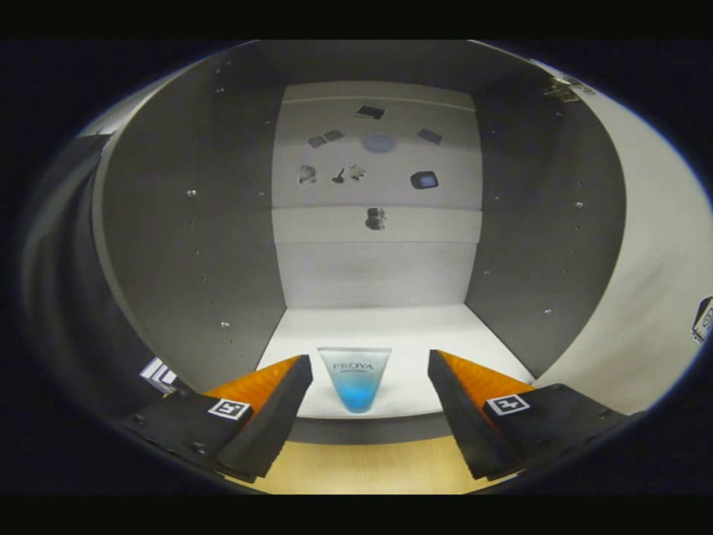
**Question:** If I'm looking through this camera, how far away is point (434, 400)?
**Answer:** 9.3 inches.

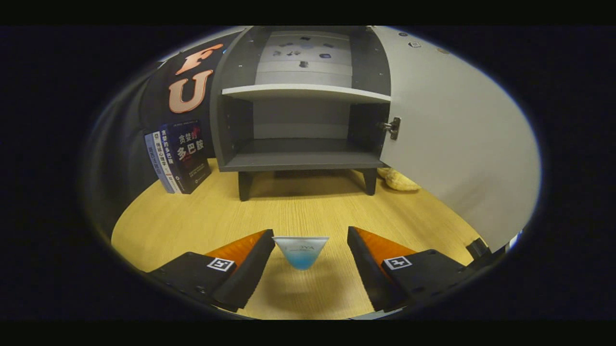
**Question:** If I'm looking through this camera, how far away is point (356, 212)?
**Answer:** 13.0 inches.

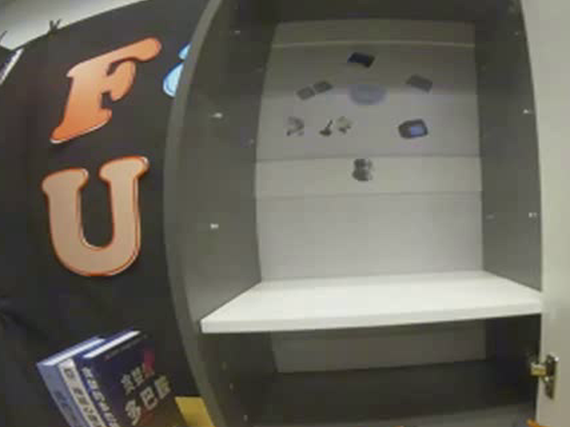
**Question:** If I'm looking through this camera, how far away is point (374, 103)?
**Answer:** 28.0 inches.

